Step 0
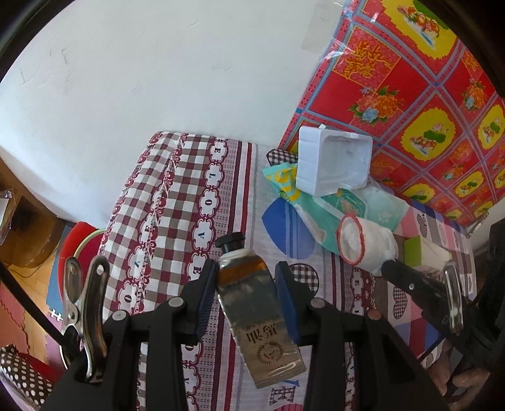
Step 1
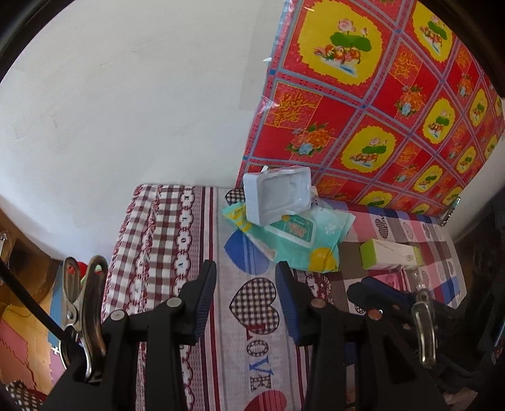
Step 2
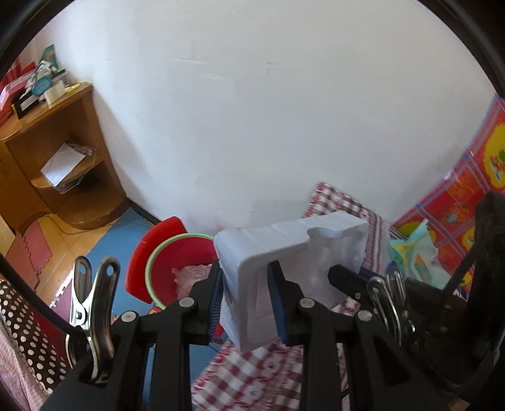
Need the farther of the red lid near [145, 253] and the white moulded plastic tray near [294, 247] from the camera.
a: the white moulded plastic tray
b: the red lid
b
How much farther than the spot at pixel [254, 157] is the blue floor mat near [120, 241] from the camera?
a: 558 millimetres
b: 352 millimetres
a
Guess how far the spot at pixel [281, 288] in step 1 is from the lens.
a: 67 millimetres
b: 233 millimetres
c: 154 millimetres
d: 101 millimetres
d
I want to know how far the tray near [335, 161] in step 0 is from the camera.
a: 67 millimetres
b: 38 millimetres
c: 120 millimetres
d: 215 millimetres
d
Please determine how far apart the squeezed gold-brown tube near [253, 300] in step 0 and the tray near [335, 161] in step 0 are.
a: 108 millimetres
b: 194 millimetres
b
